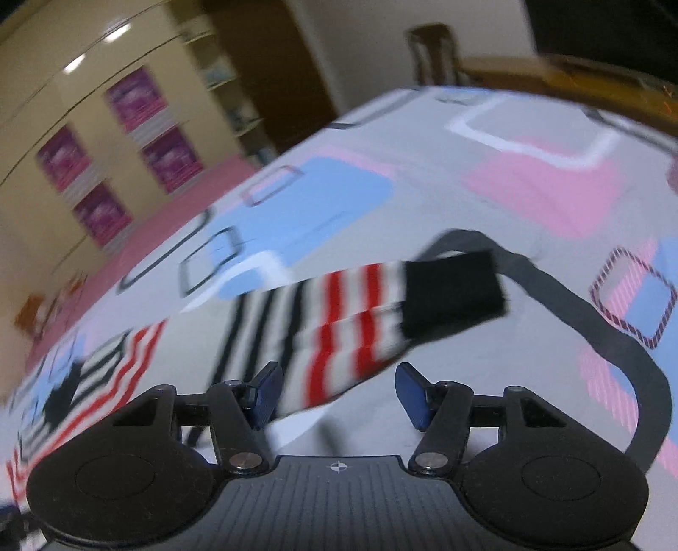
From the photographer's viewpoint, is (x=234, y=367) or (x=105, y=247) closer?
(x=234, y=367)

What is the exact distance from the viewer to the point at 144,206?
2.26 metres

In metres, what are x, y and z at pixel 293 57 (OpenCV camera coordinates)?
(-0.496, -2.473, 2.640)

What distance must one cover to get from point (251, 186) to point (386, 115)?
324 millimetres

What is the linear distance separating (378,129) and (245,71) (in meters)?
2.88

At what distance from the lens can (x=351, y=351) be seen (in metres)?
0.24

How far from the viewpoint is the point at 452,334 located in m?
0.22

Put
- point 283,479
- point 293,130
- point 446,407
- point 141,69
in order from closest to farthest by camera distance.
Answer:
point 283,479 → point 446,407 → point 141,69 → point 293,130

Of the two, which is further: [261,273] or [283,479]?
[261,273]

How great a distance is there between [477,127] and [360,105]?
3.08 metres

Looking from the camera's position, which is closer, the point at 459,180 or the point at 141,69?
the point at 459,180

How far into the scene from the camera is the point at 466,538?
3.5 centimetres

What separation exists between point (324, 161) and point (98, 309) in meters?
0.59

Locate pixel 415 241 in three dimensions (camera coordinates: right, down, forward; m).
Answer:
(0.075, -0.051, 0.309)

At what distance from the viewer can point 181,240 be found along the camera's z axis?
1.904 ft

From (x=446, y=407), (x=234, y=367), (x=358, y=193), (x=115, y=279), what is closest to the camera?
(x=446, y=407)

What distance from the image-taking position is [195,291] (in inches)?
16.55

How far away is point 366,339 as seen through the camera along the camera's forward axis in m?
0.24

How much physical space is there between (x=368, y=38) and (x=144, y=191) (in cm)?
232.8

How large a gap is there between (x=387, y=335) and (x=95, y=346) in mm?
541

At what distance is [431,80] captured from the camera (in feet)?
6.28

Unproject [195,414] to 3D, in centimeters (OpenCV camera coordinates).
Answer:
(-4.3, 3.6, 8.2)

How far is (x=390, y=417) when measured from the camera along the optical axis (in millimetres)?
201
